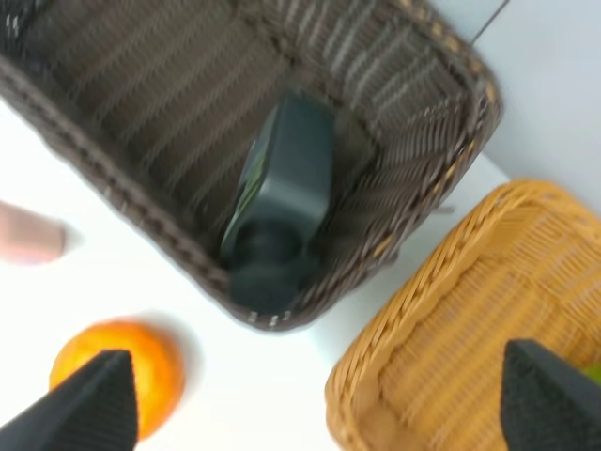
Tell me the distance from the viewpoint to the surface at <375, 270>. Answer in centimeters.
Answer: Approximately 28.6 centimeters.
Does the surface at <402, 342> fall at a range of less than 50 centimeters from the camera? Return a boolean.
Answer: True
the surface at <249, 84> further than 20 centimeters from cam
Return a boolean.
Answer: True
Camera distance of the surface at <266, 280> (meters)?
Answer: Its depth is about 0.260 meters.
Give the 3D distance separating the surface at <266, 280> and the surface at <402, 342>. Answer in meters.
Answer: Straight line: 0.135 meters.
